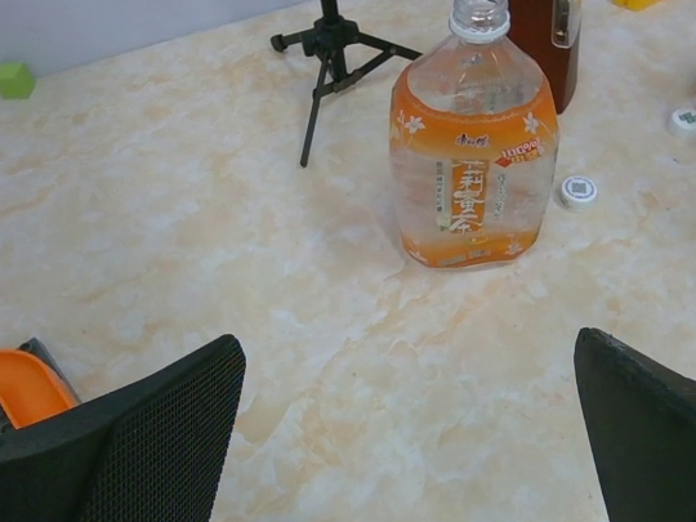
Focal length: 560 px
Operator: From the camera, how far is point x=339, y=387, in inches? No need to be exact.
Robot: About 15 in.
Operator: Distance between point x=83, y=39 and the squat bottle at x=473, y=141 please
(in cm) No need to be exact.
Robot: approx 49 cm
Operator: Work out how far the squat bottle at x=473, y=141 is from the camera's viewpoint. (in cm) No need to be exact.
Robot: Looks like 31 cm.
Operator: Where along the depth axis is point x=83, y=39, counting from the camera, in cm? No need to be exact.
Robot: Point x=83, y=39 sits about 61 cm away.
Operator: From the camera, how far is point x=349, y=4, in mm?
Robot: It's roughly 650 mm from the lens.
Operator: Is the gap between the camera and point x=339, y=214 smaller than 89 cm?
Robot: yep
